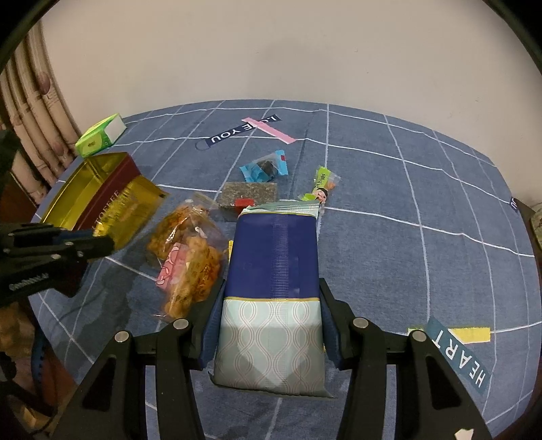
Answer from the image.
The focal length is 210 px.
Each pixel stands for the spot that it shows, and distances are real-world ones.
[INFO] pixel (412, 261) → pixel (375, 117) length: 31.7cm
[INFO] camera range to pixel (375, 117): 34.2cm
[INFO] pixel (412, 261) distance to camera: 17.9cm
